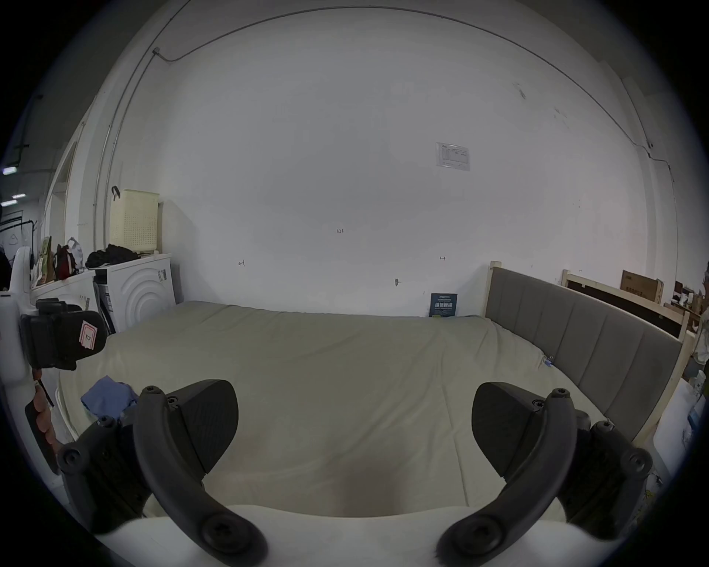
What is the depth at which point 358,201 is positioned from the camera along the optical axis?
1126mm

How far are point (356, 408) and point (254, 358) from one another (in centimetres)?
41.6

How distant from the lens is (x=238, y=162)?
1.085 metres

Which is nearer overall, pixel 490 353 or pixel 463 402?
pixel 463 402

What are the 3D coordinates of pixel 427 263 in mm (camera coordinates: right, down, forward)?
(427, -122, 1186)

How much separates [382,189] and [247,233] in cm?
86.6

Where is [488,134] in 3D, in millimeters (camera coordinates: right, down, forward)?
(887, -991, 967)

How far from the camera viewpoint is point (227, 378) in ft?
1.765

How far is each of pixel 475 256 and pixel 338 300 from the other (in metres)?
0.896

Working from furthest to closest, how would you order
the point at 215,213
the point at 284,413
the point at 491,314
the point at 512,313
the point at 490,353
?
1. the point at 215,213
2. the point at 491,314
3. the point at 512,313
4. the point at 490,353
5. the point at 284,413

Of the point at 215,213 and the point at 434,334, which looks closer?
the point at 434,334

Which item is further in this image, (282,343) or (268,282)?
(268,282)

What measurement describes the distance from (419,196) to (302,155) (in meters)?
0.727

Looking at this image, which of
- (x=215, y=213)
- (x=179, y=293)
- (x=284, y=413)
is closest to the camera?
(x=284, y=413)

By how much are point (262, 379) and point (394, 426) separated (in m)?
0.410

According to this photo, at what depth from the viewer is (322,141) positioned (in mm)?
1049

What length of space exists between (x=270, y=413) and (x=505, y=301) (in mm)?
1143

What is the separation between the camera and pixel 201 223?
3.883ft

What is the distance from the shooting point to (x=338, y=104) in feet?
3.224

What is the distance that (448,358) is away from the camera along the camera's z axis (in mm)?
700

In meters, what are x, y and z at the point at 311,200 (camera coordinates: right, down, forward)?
(-0.248, -0.481, 1.134)

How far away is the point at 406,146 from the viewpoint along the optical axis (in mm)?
1037

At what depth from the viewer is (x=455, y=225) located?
3.699 feet
